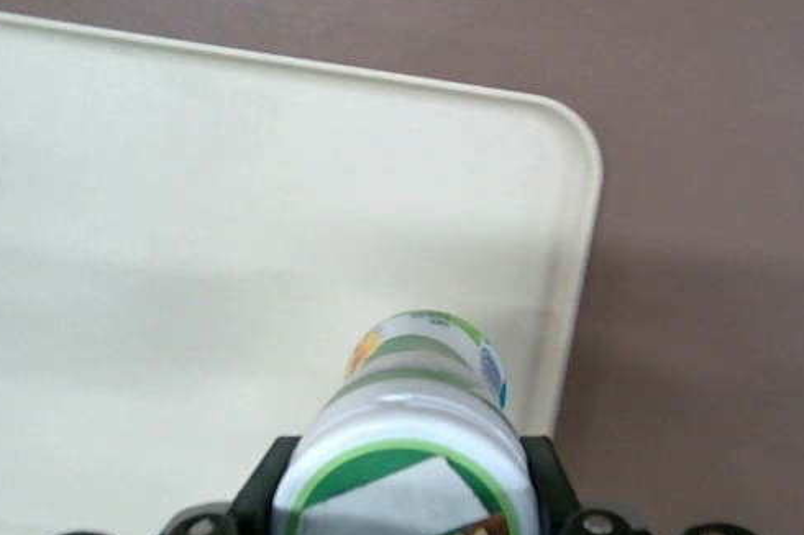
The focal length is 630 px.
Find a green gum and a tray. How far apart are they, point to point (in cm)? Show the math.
Green gum: at (414, 502), depth ≈ 12.3 cm
Tray: at (122, 242), depth ≈ 29.5 cm
Gap in the image plane ≈ 15.7 cm
Depth gap = 29.5 − 12.3 = 17.2 cm
Straight-line distance = √(gap in the image plane² + depth gap²) = √(15.7² + 17.2²) = 23.3 cm
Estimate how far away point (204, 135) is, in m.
0.287
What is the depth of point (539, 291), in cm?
30.0
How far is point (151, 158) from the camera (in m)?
0.288
